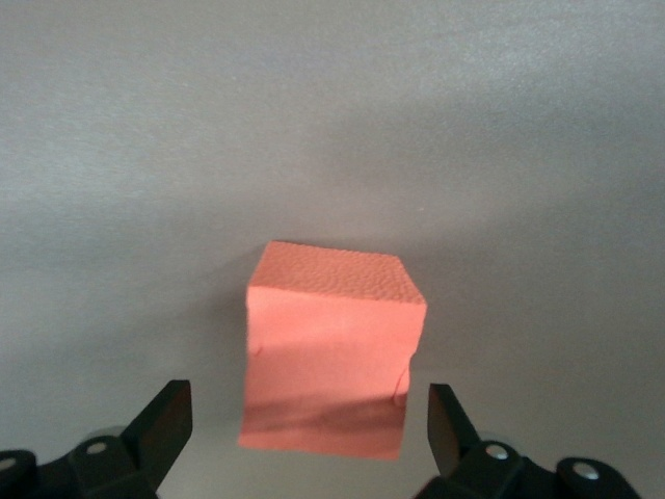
* **est. length of the orange block:** 7.8 centimeters.
* **the orange block width across:** 5.3 centimeters.
* **estimated depth of the orange block:** 12.9 centimeters.
